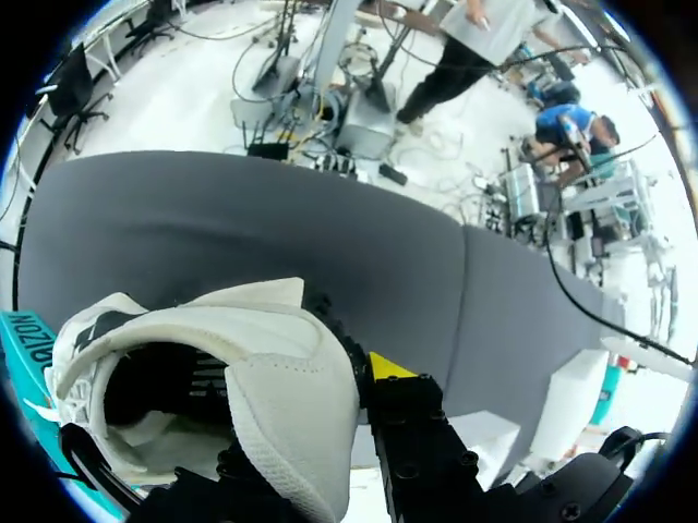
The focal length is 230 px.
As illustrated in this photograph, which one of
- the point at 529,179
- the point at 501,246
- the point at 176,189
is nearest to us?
the point at 176,189

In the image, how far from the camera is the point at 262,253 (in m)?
0.281

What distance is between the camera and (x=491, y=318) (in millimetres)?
372

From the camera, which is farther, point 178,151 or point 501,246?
point 501,246

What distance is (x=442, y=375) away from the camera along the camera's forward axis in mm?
332

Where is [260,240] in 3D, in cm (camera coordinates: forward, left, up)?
(28.2, 11.8, 3.6)

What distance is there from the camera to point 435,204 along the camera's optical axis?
4.237ft

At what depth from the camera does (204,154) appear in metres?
0.272

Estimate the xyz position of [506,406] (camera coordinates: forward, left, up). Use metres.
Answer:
(0.374, -0.364, -0.326)

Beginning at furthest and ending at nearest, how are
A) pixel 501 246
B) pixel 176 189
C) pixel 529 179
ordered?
pixel 529 179 → pixel 501 246 → pixel 176 189

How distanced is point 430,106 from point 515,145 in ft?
4.802

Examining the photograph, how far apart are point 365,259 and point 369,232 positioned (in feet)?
0.130

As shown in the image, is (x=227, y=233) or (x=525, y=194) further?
(x=525, y=194)

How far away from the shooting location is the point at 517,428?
10.02 inches

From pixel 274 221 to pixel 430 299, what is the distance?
25.3 cm

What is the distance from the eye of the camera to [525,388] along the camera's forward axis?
1.299ft

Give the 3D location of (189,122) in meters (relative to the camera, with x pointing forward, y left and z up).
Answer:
(0.934, 0.991, 0.893)

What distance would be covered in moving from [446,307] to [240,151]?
118.0cm

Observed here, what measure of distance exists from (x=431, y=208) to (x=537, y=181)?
160.5 centimetres

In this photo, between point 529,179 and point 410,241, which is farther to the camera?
point 529,179

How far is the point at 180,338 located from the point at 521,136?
120.49 inches

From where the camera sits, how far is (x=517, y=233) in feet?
4.428

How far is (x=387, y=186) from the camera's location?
3.910 feet
